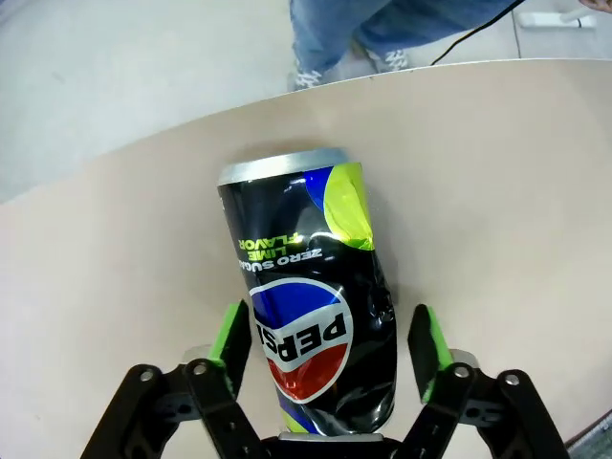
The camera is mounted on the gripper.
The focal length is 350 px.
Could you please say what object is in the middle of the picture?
A Pepsi can
At what distance from the camera does the dark metal drink can located at (311, 306) appear, in cm? Answer in JSON.
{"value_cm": 10.9}
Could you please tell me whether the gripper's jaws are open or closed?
Open
How far off is the spot at (331, 206) from whoever took this picture, in cm? Answer in JSON.
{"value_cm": 10.2}
What depth would a depth sensor at the camera report for the spot at (309, 329), in cm? Answer in JSON.
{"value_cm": 11.0}
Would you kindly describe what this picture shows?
A black Pepsi Zero Sugar lime can is on a beige table between the green-tipped jaws of a gripper, with a person's jeans and shoes visible in the background.
What's the camera's distance to the beige counter located at (496, 191), in cm? Answer in JSON.
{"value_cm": 15.2}
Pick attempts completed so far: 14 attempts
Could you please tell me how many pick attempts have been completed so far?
14 attempts
